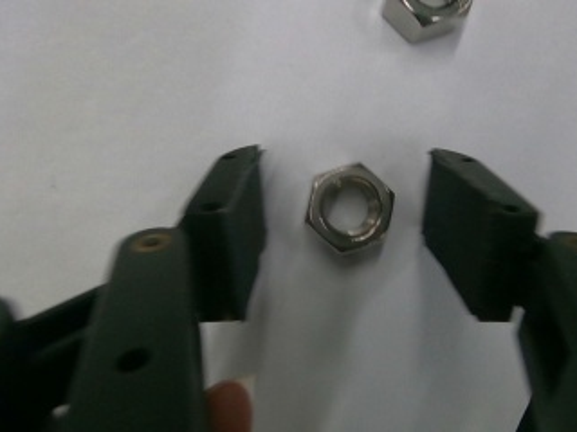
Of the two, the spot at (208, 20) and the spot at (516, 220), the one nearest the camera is the spot at (516, 220).
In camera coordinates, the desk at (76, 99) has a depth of 4.2 in.
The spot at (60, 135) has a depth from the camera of 4.2 in.
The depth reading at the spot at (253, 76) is 4.2 in.
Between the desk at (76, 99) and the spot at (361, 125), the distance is 3.0 in.
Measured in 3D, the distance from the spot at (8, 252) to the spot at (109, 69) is 2.2 in.
